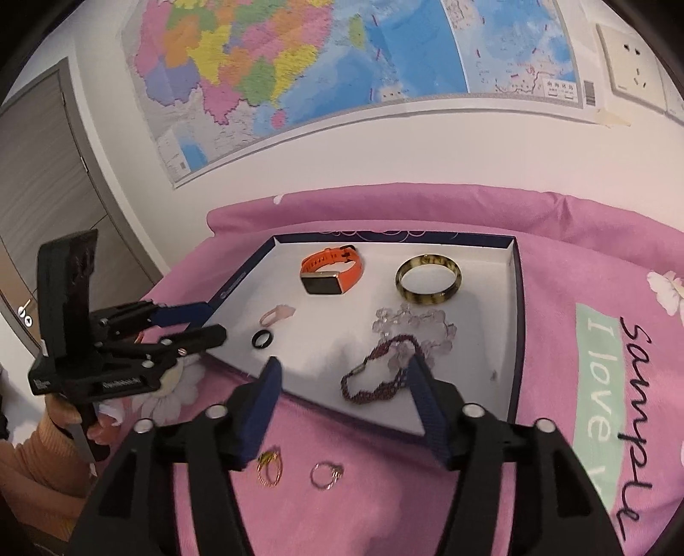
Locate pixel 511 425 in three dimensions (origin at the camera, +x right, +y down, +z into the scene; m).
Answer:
(0.057, 0.044, 0.067)

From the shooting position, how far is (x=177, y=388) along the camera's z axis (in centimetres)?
22.6

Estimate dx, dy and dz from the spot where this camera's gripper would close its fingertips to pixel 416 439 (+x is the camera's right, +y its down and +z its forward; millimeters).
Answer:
(39, 43, -5)

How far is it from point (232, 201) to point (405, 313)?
0.50m

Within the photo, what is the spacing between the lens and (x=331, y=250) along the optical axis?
292 mm

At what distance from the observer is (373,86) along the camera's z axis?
0.24 m

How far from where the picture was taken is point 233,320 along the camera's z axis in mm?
279

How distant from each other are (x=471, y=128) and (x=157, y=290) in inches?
23.09

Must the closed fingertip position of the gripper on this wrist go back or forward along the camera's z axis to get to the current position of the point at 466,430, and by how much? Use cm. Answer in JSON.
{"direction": "back", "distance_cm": 6.3}

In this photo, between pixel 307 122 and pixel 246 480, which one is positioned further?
pixel 307 122

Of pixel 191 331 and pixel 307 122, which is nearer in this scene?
pixel 191 331

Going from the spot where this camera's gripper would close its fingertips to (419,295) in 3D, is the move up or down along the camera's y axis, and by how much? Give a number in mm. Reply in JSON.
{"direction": "up", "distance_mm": 37}

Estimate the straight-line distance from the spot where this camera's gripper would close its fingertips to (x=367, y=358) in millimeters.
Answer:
66

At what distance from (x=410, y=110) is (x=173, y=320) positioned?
1.113 feet

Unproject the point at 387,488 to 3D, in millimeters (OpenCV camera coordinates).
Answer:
(26, 113, 122)

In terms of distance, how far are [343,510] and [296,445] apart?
5.8 centimetres

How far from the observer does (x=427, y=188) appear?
0.30 metres

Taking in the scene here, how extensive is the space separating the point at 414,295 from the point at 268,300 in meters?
0.16

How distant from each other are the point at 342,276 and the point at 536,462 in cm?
21.7

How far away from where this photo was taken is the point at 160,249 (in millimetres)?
1126

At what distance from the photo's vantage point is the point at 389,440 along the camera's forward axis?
0.14m

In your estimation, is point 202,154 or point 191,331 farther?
point 202,154

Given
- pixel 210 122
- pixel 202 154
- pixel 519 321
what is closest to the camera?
pixel 519 321

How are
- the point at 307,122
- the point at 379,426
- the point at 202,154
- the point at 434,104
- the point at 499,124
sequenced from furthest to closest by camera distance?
1. the point at 202,154
2. the point at 307,122
3. the point at 434,104
4. the point at 499,124
5. the point at 379,426

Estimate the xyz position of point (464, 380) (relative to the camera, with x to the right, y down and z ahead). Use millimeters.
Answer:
(82, 57, 157)

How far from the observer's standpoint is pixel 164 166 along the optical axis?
0.58m

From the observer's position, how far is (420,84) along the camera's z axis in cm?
21.3
